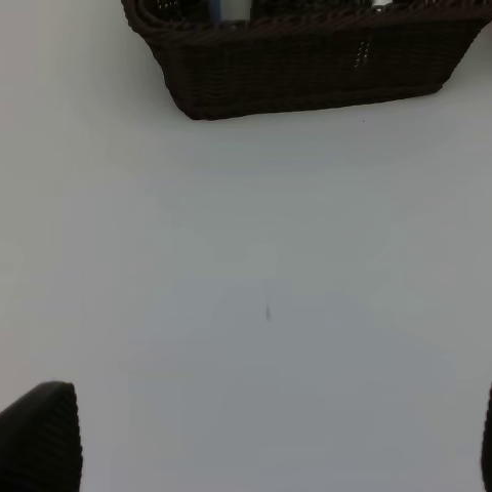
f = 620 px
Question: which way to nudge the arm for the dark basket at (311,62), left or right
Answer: Right for the dark basket at (311,62).

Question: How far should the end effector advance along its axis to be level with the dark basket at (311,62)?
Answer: About 406 millimetres, forward only.

